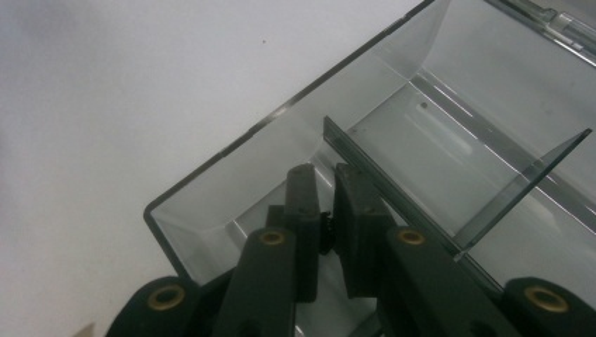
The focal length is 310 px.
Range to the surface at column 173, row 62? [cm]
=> 15.6 cm
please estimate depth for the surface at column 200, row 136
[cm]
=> 13.9 cm
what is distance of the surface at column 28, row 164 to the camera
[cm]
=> 14.2 cm
